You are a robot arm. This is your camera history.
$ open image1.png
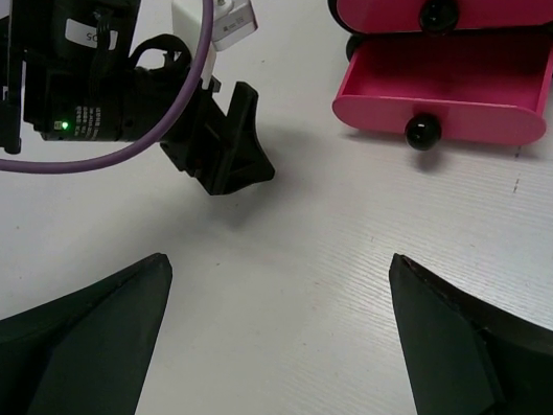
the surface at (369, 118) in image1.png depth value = 38.0 cm
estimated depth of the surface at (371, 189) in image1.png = 37.9 cm
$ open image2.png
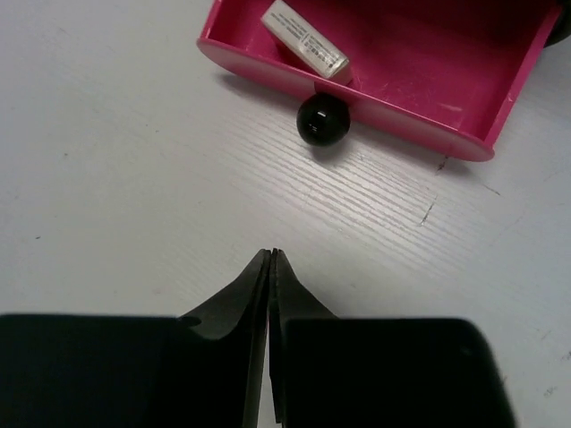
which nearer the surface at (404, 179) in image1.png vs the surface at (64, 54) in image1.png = the surface at (64, 54) in image1.png
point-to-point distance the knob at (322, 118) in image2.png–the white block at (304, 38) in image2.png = 4.6 cm
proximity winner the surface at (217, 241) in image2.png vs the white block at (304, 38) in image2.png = the white block at (304, 38) in image2.png
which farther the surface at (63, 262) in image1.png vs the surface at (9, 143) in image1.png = the surface at (63, 262) in image1.png
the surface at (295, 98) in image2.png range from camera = 23.0 cm
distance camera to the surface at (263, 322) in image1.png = 36.5 cm
